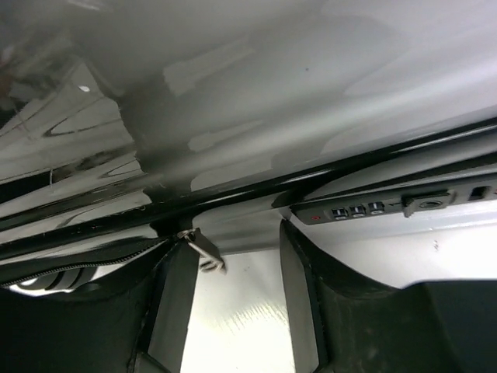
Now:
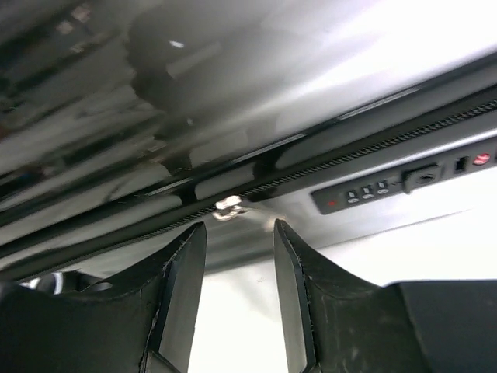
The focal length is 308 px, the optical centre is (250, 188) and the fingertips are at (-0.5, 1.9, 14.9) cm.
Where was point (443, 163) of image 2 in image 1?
[455, 191]
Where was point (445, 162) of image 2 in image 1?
[457, 190]
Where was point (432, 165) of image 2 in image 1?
[440, 192]
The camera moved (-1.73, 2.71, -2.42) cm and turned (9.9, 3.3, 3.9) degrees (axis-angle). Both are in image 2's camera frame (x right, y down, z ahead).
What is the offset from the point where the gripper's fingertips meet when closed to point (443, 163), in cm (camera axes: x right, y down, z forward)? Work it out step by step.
Same point in image 1: (455, 191)
Lens distortion: small
Corrected for the turn = (455, 191) rotated by (-9.9, -3.3, -3.9) degrees = (434, 231)
Shift in y = 231 - 163 = 68 px
Pixels from centre = 231 - 188 = 43 px
Depth = (focal length * move down - pixels from centre * move ahead) / shift = (308 * 2.71 - 43 * (-2.42)) / 68 = (834.68 - (-104.06)) / 68 = 938.74 / 68 = 13.8 cm
Right of the camera ~ 8.8 cm
Down from the camera ~ -1.1 cm
From the fingertips = (right, down, depth) - fingertips = (8.8, -1.1, 13.8) - (-0.5, 1.9, 14.9) = (9.3, -3.0, -1.1) cm
Would the fingertips close on that exact spot? no
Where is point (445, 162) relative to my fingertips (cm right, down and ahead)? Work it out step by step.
Same point in image 1: (457, 190)
Lens distortion: small
Corrected for the turn = (457, 190) rotated by (-9.9, -3.3, -3.9) degrees = (436, 229)
Shift in y = 229 - 162 = 67 px
Pixels from centre = 229 - 188 = 41 px
Depth = (focal length * move down - pixels from centre * move ahead) / shift = (308 * 2.71 - 41 * (-2.42)) / 67 = (834.68 - (-99.22)) / 67 = 933.9 / 67 = 13.9 cm
Right of the camera = (x - centre x) * depth / focal length = (445 - 250) * 13.9 / 308 = 8.8 cm
Down from the camera = (y - centre y) * depth / focal length = (162 - 188) * 13.9 / 308 = -1.2 cm
From the fingertips = (right, down, depth) - fingertips = (8.8, -1.2, 13.9) - (-0.5, 1.9, 14.9) = (9.3, -3.1, -1.0) cm
Would the fingertips close on that exact spot? no
